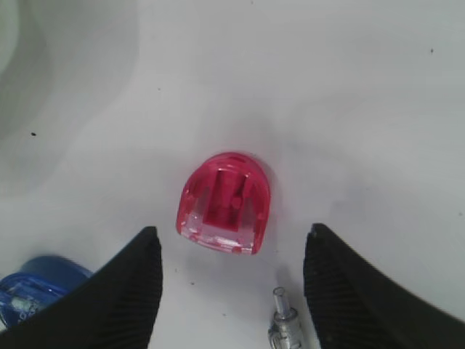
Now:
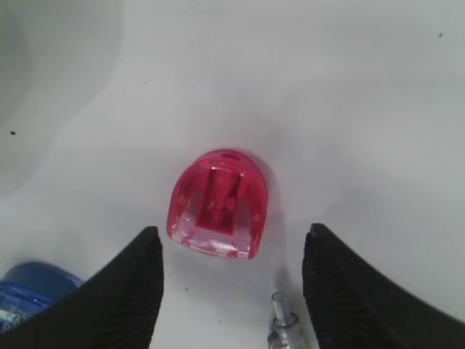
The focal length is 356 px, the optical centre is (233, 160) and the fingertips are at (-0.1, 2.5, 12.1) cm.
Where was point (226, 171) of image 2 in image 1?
[232, 172]
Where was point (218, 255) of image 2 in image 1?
[223, 250]
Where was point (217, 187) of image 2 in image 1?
[224, 187]
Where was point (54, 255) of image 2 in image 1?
[68, 249]
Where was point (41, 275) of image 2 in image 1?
[56, 268]
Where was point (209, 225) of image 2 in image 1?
[216, 223]
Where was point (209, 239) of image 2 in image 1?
[215, 235]
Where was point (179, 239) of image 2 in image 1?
[187, 235]
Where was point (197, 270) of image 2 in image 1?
[203, 266]
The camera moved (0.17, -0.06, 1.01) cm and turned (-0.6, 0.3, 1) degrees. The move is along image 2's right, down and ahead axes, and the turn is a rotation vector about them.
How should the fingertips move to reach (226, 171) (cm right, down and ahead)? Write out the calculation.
In image 1: (232, 172)
Lens distortion: small
Without the rotation = (232, 172) rotated by (0.6, -0.3, -1) degrees = (230, 168)
Shift in x = 230 - 226 = 4 px, too small to triangulate
Estimated depth ~ 13.0 cm
Right of the camera = (x - centre x) * depth / focal length = (226 - 233) * 13.0 / 356 = -0.3 cm
Down from the camera = (y - centre y) * depth / focal length = (171 - 160) * 13.0 / 356 = 0.4 cm
From the fingertips = (right, down, depth) - fingertips = (-0.3, 0.4, 13.0) - (-0.1, 2.5, 12.1) = (-0.2, -2.1, 0.9) cm
If I closed now, would that point be between the fingertips? no
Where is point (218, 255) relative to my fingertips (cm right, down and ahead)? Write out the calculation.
In image 1: (223, 250)
Lens distortion: small
Without the rotation = (223, 250) rotated by (0.6, -0.3, -1) degrees = (223, 246)
Shift in y = 246 - 255 = -9 px, too small to triangulate
Estimated depth ~ 13.8 cm
Right of the camera = (x - centre x) * depth / focal length = (218 - 233) * 13.8 / 356 = -0.6 cm
Down from the camera = (y - centre y) * depth / focal length = (255 - 160) * 13.8 / 356 = 3.7 cm
From the fingertips = (right, down, depth) - fingertips = (-0.6, 3.7, 13.8) - (-0.1, 2.5, 12.1) = (-0.5, 1.2, 1.7) cm
If I closed now, would that point be between the fingertips? maybe
